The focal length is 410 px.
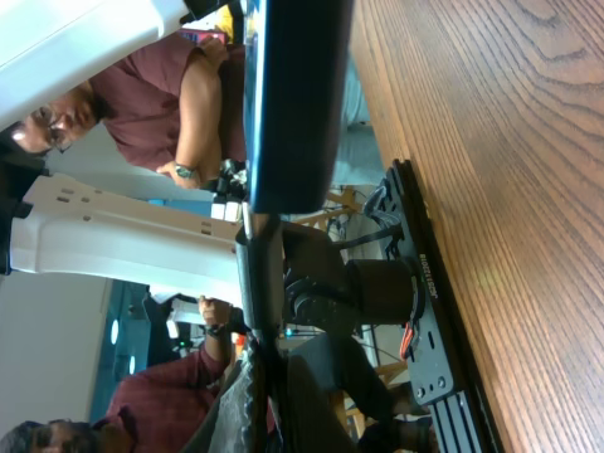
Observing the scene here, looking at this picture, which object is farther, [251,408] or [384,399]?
[384,399]

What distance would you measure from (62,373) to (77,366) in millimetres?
144

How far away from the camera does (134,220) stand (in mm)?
286

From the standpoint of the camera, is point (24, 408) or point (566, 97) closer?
point (566, 97)

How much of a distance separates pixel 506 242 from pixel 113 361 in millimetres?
4795

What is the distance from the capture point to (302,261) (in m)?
0.331

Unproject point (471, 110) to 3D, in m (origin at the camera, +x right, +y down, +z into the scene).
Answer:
(0.150, -0.104, 0.369)

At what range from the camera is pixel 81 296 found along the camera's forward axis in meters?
4.214

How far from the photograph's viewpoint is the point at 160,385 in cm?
157.8

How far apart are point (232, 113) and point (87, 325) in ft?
12.994

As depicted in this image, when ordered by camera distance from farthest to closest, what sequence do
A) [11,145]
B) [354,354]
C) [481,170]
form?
1. [354,354]
2. [481,170]
3. [11,145]

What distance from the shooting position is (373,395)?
139.2 centimetres

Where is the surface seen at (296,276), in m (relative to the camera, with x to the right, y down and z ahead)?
(-0.005, 0.039, 0.321)

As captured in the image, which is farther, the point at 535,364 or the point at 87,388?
the point at 87,388

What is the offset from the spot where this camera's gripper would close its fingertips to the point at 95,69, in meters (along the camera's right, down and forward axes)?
(-0.108, -0.120, 0.121)

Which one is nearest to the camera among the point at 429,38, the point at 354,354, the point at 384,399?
the point at 429,38

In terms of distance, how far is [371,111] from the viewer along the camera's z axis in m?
0.604

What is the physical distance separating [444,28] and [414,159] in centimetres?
13.6

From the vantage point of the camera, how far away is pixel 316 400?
0.070 metres

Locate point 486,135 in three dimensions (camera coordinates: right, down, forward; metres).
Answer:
(0.154, -0.077, 0.348)

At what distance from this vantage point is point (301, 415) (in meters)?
0.065

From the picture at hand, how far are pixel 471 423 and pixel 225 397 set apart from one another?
31.6 centimetres

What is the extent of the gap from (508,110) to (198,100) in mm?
847

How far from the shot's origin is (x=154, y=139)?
3.780ft

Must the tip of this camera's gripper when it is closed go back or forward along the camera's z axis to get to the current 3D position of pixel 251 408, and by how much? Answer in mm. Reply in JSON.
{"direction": "back", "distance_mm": 29}

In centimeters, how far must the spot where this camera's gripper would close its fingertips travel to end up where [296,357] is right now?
1.1

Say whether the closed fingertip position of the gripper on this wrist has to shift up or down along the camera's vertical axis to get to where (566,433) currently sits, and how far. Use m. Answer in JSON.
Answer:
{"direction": "down", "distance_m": 0.093}
